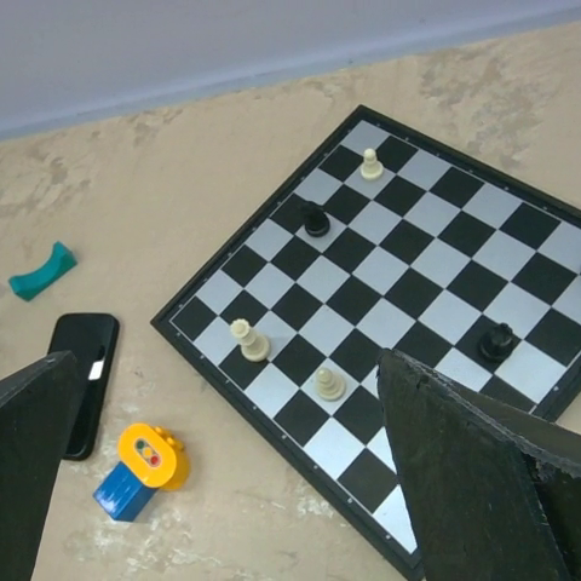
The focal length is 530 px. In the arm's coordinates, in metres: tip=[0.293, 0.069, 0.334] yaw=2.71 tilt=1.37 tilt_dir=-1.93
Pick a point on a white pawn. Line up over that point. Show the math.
White pawn: pixel (254, 345)
Where the gripper would land: (356, 528)
Gap right in the image ≈ -0.065 m
Gap up in the image ≈ 0.145 m
Image right, in the arm's axes = (cos(yaw), sin(yaw)) = (cos(2.71), sin(2.71)) = (-0.908, 0.418)
Image up, in the arm's axes = (-sin(yaw), cos(yaw)) = (-0.418, -0.908)
Move = gap right * image right + gap up * image up = -0.065 * (-0.908, 0.418) + 0.145 * (-0.418, -0.908) = (-0.002, -0.159) m
Target = tip + move = (0.293, 0.069) + (-0.002, -0.159) = (0.291, -0.090) m
Distance to move = sqrt((-0.002)^2 + (-0.159)^2) = 0.159 m
Lined up before the move (within 0.02 m)? 0.159 >= 0.02, so no
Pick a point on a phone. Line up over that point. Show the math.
Phone: pixel (84, 329)
Where the gripper would land: (356, 528)
Gap right in the image ≈ -0.257 m
Gap up in the image ≈ 0.203 m
Image right, in the arm's axes = (cos(yaw), sin(yaw)) = (cos(2.71), sin(2.71)) = (-0.908, 0.418)
Image up, in the arm's axes = (-sin(yaw), cos(yaw)) = (-0.418, -0.908)
Move = gap right * image right + gap up * image up = -0.257 * (-0.908, 0.418) + 0.203 * (-0.418, -0.908) = (0.149, -0.292) m
Target = tip + move = (0.293, 0.069) + (0.149, -0.292) = (0.442, -0.223) m
Distance to move = sqrt(0.149^2 + (-0.292)^2) = 0.328 m
Lined up before the move (within 0.02 m)? 0.328 >= 0.02, so no
